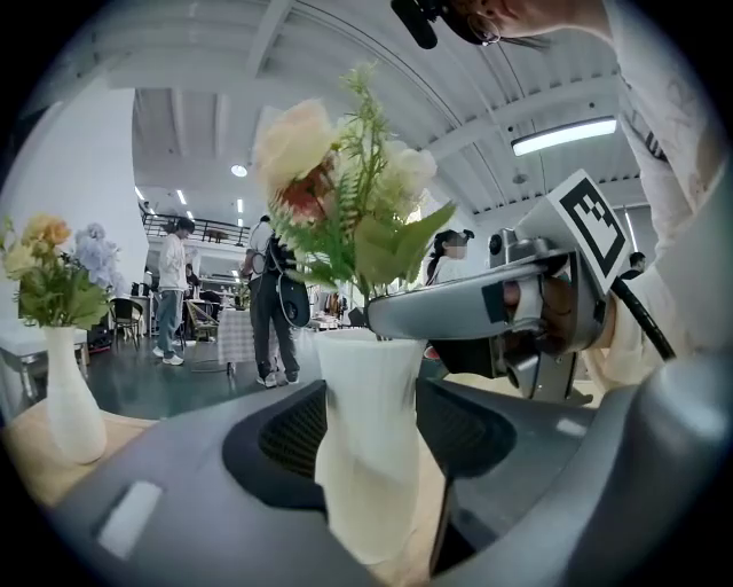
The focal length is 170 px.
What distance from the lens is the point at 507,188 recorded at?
197.5 cm

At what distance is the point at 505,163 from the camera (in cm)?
153.8

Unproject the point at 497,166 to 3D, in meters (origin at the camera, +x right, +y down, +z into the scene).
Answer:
(1.694, -1.674, 1.631)

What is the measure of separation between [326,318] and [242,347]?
14.084 feet

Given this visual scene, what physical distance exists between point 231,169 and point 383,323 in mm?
6565

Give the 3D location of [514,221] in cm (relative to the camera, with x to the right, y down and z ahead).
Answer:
(253.3, -126.0, 232.2)

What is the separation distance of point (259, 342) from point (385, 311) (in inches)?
61.42

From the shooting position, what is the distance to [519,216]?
2.239 meters

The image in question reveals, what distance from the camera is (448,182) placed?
2.123 metres

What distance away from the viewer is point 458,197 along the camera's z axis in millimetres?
2353

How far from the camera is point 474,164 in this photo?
5.586 feet

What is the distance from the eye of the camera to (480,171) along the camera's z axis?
5.873 feet

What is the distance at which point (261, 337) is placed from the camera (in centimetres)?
130.7

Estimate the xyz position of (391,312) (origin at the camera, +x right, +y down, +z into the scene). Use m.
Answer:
(0.014, 0.011, 0.104)

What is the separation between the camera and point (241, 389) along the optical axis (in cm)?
118.8

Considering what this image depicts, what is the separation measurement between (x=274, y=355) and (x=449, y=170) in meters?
3.007
